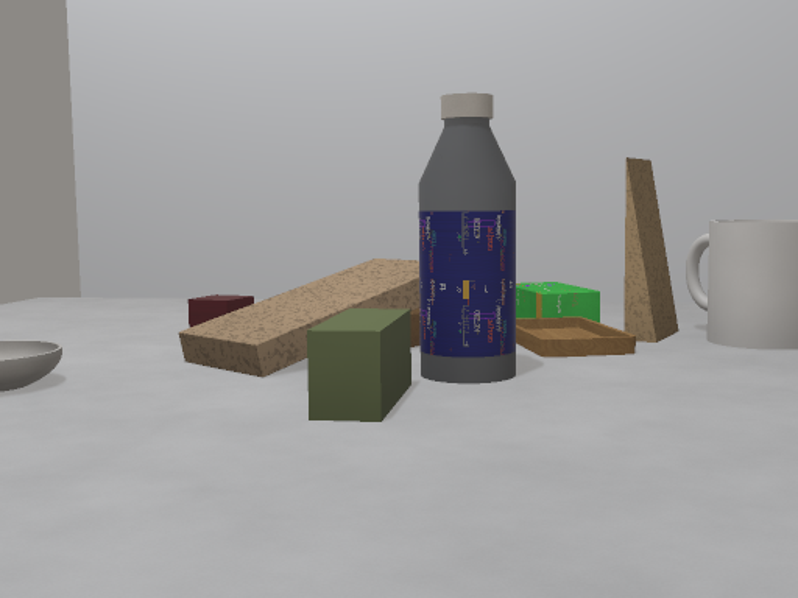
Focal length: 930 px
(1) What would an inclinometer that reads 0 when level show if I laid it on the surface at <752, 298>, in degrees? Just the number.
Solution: 90
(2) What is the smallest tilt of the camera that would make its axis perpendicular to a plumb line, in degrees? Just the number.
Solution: 6
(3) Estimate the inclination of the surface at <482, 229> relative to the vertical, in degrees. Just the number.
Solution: 0
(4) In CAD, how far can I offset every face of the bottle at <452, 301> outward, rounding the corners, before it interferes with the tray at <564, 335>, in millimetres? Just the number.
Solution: 50
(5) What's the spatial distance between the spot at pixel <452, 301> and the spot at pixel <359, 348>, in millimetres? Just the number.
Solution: 102
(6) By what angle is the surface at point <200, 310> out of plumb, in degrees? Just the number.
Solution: 0
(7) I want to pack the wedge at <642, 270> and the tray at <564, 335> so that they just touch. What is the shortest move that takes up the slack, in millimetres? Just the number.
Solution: 13
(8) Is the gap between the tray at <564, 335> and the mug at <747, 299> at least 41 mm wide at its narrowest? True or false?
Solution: true
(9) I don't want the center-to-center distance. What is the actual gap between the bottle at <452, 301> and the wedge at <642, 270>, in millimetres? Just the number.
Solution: 144
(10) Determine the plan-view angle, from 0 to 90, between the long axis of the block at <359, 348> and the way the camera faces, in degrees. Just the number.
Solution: 10
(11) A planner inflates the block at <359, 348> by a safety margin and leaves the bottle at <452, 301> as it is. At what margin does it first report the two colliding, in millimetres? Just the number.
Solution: 17
